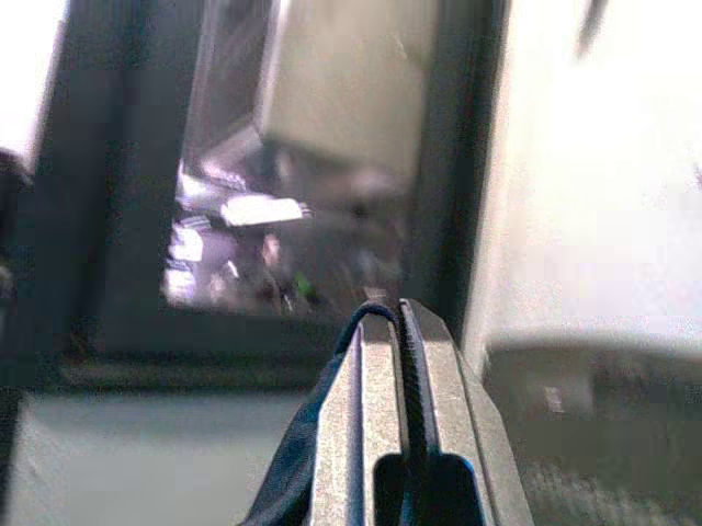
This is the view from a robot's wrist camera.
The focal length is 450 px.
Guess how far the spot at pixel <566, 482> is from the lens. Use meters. Somewhere near 0.423 meters.
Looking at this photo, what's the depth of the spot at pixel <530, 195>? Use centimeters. Estimated at 68.4 centimeters.
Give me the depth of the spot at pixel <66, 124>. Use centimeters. Approximately 46.1 centimeters.
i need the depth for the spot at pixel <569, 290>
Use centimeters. The spot at pixel <569, 290> sits about 61.1 centimeters away.
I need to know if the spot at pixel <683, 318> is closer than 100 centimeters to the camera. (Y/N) Y
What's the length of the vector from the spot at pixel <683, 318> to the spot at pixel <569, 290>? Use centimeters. It's about 14.1 centimeters.
